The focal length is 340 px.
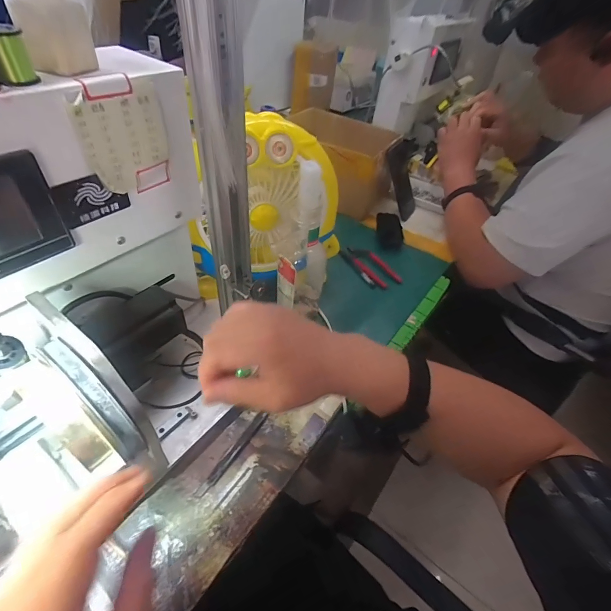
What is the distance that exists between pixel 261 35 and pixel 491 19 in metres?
0.723

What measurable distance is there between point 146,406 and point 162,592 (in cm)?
18.3

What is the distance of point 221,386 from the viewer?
0.886 feet

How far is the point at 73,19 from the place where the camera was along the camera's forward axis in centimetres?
25.2

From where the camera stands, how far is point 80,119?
0.864 feet

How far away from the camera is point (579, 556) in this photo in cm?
24.2

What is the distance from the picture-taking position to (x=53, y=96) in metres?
0.246

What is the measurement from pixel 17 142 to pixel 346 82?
4.199ft

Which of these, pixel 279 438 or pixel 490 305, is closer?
pixel 279 438

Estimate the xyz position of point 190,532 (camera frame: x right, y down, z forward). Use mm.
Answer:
(-117, 231, 349)

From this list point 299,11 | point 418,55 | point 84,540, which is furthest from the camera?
point 299,11

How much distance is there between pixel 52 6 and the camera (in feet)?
0.785

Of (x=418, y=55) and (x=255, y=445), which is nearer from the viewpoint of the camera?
(x=255, y=445)

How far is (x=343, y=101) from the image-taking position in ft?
4.248

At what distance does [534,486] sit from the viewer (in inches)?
11.43

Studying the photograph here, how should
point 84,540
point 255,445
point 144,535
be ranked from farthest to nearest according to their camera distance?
point 255,445, point 144,535, point 84,540

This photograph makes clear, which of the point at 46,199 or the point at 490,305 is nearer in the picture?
the point at 46,199

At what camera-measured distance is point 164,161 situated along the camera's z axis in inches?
13.27

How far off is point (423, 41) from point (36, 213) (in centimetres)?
82.2

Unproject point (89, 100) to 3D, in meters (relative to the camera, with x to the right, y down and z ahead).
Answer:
(-0.167, -0.158, 0.265)

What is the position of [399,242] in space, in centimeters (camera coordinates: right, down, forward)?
(19.9, -13.4, 72.6)

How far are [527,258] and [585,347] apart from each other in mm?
274

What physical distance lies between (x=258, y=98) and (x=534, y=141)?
84.3 cm
